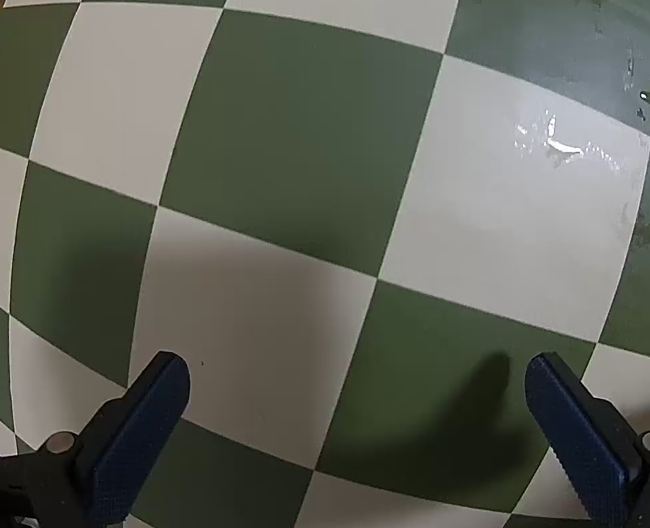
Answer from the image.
Input: How far away from the viewer does the table at (299, 128) sit? A rough figure will do.
Output: 5 inches
Input: Determine whether point (542, 412) is positioned at a distance of less than 4.8 inches from the camera.
Output: yes
Input: I'd like the distance from the camera to point (78, 301). A rough figure will do.
Output: 6 inches
Input: Depth of point (475, 215) from the viewer? A rough figure will do.
Output: 5 inches
Input: Depth reading at point (411, 416)? A rough figure will do.
Output: 5 inches
Input: From the camera, how far is point (327, 46)? A rough figure will do.
Output: 5 inches
Input: depth of point (442, 275)
A rough figure will do.
Output: 5 inches
Input: What's the depth of point (42, 111) in this frame? A rough figure will do.
Output: 5 inches
